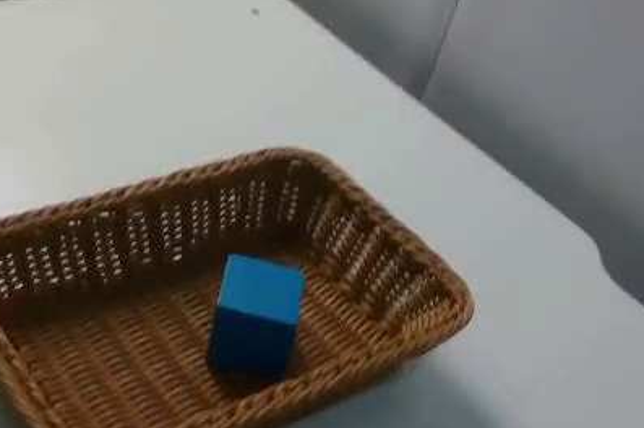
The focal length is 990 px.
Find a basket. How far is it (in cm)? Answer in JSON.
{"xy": [83, 297], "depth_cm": 64.7}
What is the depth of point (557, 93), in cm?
87.2
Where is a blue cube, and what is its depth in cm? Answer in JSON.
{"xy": [260, 297], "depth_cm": 59.7}
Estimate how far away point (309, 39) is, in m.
0.998
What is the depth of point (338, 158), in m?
0.847
